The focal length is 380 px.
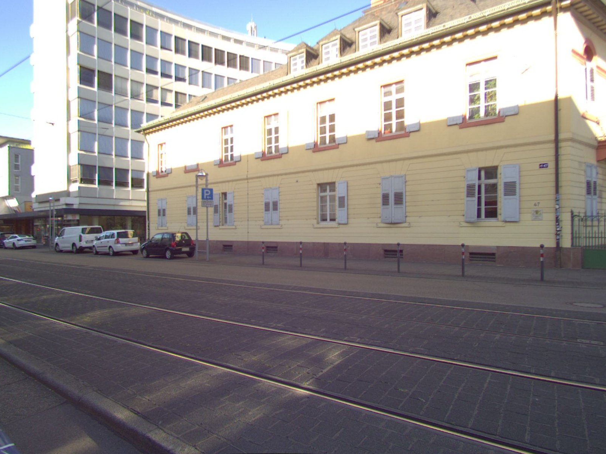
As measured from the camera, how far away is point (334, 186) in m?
19.3

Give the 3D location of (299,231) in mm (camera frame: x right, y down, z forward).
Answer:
(-201, 224, 19820)

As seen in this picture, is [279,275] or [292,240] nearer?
[279,275]

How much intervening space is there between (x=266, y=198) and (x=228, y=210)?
3.15 metres

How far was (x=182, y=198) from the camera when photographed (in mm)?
25561

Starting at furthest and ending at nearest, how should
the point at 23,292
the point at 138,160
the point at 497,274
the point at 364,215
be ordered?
1. the point at 138,160
2. the point at 364,215
3. the point at 497,274
4. the point at 23,292

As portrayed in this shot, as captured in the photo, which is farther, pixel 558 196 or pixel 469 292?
pixel 558 196

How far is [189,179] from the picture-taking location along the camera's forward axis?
989 inches

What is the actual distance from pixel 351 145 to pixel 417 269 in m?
6.99

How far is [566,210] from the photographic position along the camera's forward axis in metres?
13.4

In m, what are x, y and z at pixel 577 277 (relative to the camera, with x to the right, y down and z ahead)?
(7.81, 1.39, 11.40)

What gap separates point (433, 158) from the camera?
52.1 ft

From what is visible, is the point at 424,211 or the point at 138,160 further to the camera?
the point at 138,160

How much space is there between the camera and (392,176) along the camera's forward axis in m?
16.7

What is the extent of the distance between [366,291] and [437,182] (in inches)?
326

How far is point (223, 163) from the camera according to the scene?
23.4 meters

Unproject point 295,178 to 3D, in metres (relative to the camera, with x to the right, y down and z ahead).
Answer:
(-0.43, -2.46, 19.90)

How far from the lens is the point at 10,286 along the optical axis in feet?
31.8

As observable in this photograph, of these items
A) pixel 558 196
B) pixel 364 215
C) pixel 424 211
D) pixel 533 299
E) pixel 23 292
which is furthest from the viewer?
pixel 364 215

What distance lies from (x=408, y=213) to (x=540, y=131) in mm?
5333

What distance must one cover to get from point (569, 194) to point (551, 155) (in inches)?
56.2

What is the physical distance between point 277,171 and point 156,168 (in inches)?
461

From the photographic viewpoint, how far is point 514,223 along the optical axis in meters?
14.3
